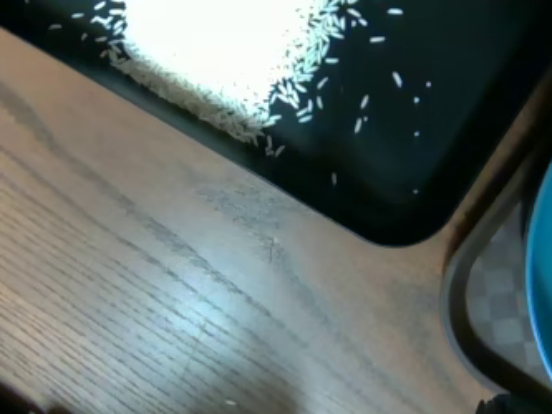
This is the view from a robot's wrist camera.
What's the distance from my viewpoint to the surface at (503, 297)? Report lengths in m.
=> 0.264
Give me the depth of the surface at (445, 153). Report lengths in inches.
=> 10.3
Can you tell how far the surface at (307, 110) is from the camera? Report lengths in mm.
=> 265
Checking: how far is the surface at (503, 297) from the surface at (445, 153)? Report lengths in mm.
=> 74
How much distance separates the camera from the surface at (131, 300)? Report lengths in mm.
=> 283
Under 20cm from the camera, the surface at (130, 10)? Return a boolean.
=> False
